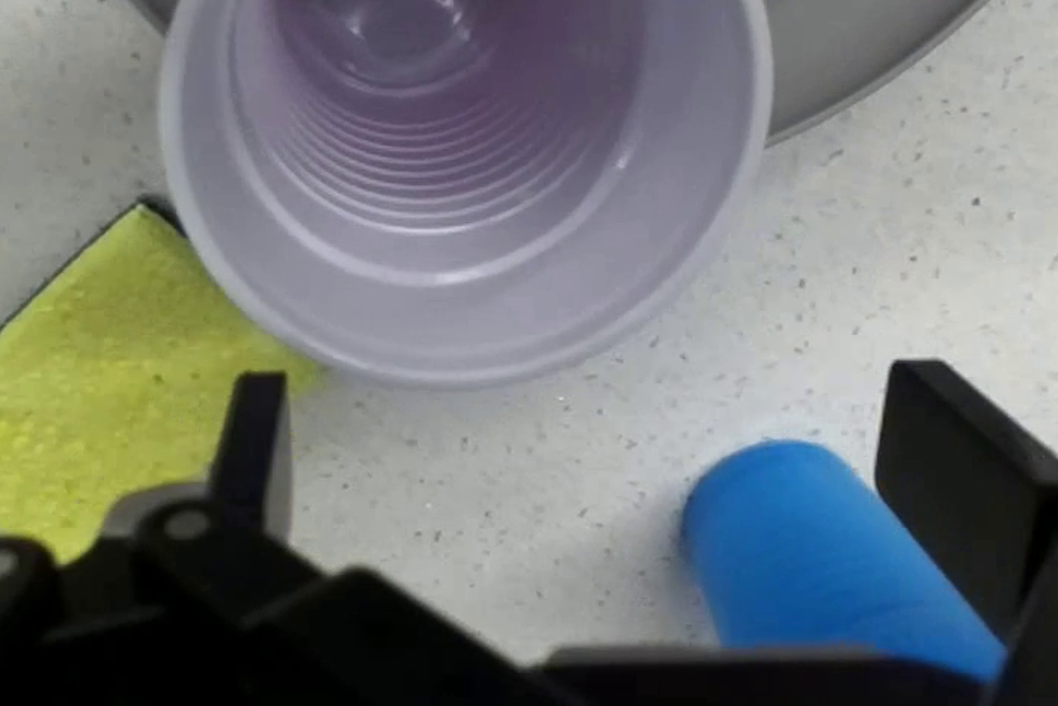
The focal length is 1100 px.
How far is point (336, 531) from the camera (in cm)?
35.9
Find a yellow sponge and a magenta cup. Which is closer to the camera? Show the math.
Yellow sponge: at (71, 421), depth ≈ 31.2 cm
Magenta cup: at (466, 62), depth ≈ 28.0 cm
Compare the depths: 28.0 < 31.2
Closer: magenta cup
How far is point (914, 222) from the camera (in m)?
0.317
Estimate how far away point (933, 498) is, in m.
0.147
